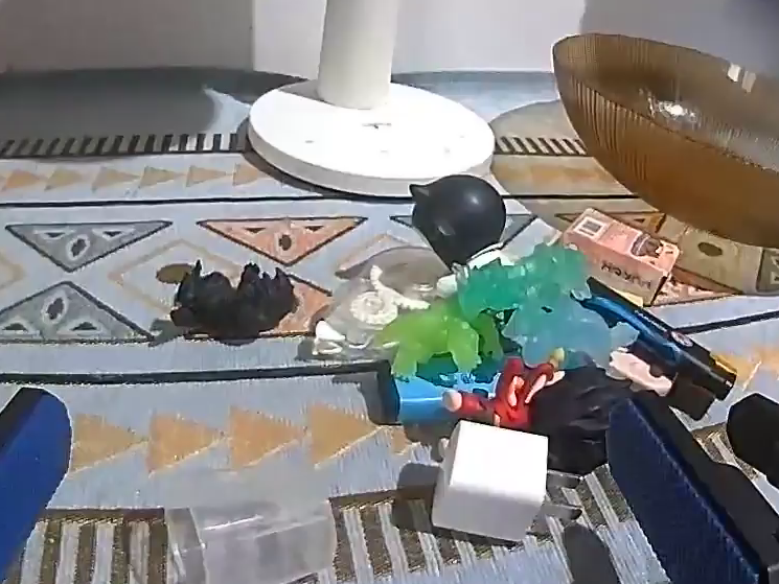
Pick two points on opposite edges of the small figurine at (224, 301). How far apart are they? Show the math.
True size ≈ 4.8 cm
Endpoints: (174, 299), (297, 304)
Size in the image = √((297 - 174)² + (304 - 299)²) = 123 px
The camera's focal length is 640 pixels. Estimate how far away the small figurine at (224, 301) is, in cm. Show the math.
Depth = focal length · true size / size in the image = 640 · 4.8 / 123 = 25.0 cm
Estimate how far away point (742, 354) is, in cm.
25.3
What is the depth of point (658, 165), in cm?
30.9
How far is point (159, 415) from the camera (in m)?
0.206
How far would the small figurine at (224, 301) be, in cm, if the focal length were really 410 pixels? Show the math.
Depth = focal length · true size / size in the image = 410 · 4.8 / 123 = 16.0 cm
